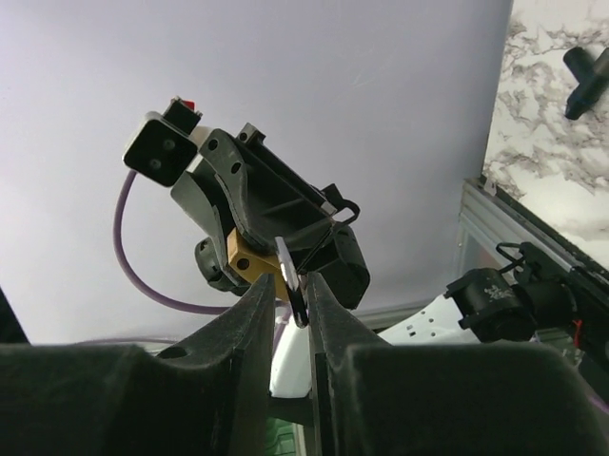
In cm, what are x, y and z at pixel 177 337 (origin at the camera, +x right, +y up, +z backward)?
(-28.0, -23.3, -80.3)

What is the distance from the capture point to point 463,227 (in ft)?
2.45

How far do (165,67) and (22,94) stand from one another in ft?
0.69

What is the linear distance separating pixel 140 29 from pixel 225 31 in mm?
119

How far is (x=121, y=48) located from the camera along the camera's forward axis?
20.80 inches

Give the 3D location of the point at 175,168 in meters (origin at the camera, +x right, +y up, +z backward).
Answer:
(-0.098, 0.046, -0.278)

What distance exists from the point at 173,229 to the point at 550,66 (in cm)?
62.3

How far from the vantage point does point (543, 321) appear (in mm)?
461

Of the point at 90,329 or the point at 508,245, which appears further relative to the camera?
the point at 90,329

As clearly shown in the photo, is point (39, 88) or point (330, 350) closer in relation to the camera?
point (330, 350)

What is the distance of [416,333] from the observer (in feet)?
1.60

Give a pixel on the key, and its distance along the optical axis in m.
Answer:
(287, 269), 0.158 m

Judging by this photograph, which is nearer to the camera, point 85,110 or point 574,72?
point 574,72

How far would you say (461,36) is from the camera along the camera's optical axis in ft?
1.89

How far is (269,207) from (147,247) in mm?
546

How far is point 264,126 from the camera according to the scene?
61.3cm

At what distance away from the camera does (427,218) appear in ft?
2.44

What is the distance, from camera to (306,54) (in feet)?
1.86
